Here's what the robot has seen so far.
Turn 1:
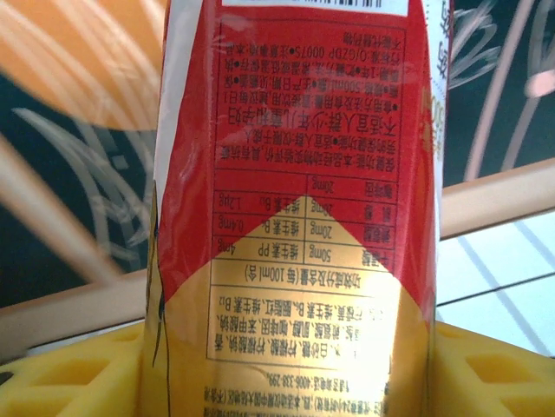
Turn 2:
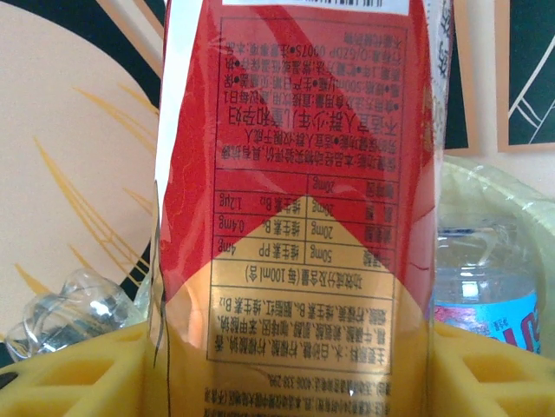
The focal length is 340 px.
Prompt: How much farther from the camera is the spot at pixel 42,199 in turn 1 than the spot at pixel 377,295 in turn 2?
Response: 10.8 inches

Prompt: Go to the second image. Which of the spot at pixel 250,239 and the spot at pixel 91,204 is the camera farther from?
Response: The spot at pixel 91,204

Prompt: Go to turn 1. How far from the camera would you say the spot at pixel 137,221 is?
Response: 15.4 inches

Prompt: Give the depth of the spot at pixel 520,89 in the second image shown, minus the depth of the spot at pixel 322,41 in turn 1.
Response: 10.6 inches

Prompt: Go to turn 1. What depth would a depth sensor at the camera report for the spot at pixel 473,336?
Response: 3.1 inches

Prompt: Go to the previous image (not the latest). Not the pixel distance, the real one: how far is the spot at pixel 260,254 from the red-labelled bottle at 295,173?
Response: 0.7 inches

